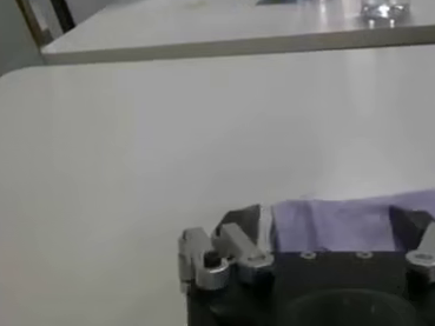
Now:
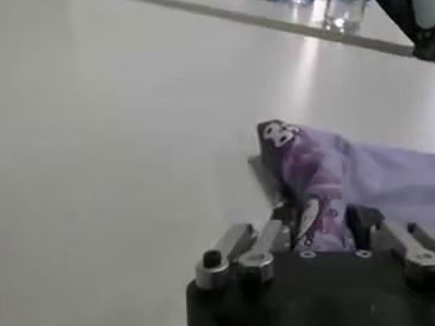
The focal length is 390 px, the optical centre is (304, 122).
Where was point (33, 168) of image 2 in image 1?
out of view
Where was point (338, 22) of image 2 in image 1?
[383, 11]
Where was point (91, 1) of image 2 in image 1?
[78, 84]
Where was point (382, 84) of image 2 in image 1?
out of view
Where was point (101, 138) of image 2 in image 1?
out of view
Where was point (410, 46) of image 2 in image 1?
out of view
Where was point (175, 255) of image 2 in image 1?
out of view
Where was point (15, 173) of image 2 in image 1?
out of view
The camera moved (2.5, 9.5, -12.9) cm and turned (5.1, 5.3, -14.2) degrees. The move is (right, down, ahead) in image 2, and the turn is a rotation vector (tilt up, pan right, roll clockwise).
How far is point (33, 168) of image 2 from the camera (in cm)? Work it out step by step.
Same point in image 1: out of view, so can't triangulate
Depth ≈ 22.1 cm
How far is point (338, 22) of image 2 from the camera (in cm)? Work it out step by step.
Same point in image 1: (383, 11)
Lens distortion: small
Without the rotation = (383, 11) rotated by (-5.1, -5.3, 14.2) degrees = (365, 66)
Parallax in y = 66 - 22 = 44 px
Pixels from centre = 66 - 122 = -56 px
Depth = (focal length × move down - pixels from centre × move ahead) / parallax = (390 × 9.5 - (-56) × (-12.9)) / 44 = (3705 - 722.4) / 44 = 2982.6 / 44 = 67.8 cm
